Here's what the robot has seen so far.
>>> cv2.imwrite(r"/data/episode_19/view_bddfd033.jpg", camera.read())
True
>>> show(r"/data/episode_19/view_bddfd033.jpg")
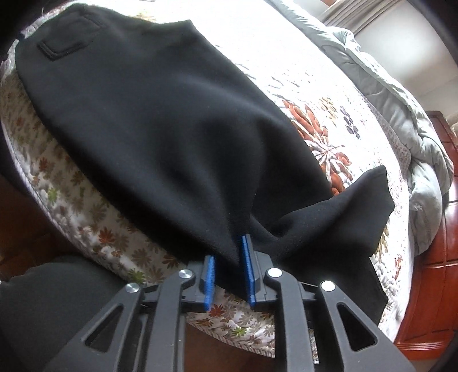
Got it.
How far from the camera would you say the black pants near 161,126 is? The distance between the lens and the black pants near 161,126 is 116 mm.
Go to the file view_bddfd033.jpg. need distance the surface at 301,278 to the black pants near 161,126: The distance of the surface at 301,278 from the black pants near 161,126 is about 166 mm.
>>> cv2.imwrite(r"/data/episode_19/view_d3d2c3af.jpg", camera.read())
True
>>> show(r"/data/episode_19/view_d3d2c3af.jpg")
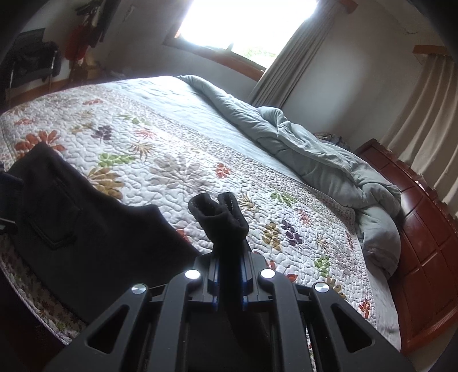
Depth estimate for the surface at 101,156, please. Relative to the camera, the surface at 101,156 sits at a depth of 336 mm.
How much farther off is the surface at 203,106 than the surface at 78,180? The difference in camera distance, the surface at 203,106 minus the surface at 78,180, is 845 mm.
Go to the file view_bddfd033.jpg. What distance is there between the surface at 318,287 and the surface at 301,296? The segment joining the surface at 318,287 and the surface at 301,296 has a length of 13 mm.
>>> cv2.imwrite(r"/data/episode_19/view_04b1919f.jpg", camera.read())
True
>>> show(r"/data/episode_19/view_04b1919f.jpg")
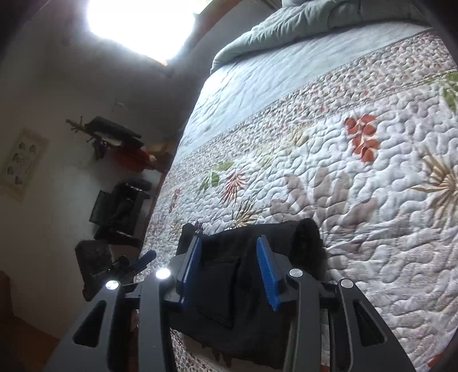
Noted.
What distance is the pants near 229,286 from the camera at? From the viewpoint of this photo, the pants near 229,286 are 207 mm away.
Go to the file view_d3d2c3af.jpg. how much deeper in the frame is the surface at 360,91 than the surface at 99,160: Along the depth axis, the surface at 360,91 lies beyond the surface at 99,160 by 1129 mm.
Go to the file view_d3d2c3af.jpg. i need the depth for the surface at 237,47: The distance between the lens and the surface at 237,47 is 1577 mm.
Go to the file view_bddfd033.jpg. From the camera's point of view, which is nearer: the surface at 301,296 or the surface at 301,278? Of the surface at 301,296 and the surface at 301,278, the camera is closer to the surface at 301,296.
